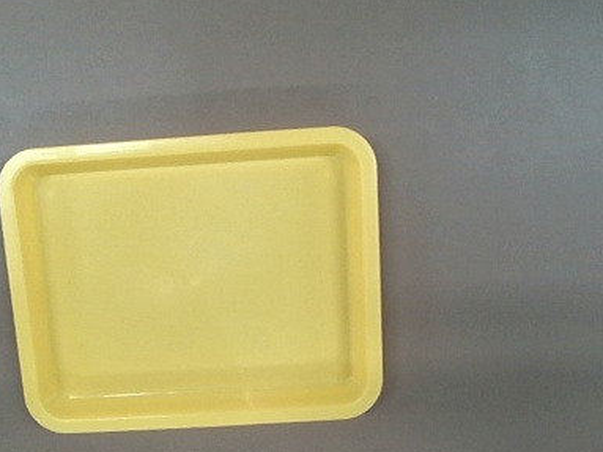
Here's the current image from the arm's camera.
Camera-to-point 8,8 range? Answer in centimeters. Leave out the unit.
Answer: 52.9
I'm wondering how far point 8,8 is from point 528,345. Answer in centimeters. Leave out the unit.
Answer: 56.9
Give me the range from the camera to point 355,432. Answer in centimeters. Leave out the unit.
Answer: 59.1
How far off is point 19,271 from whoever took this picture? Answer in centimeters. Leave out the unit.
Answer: 52.5
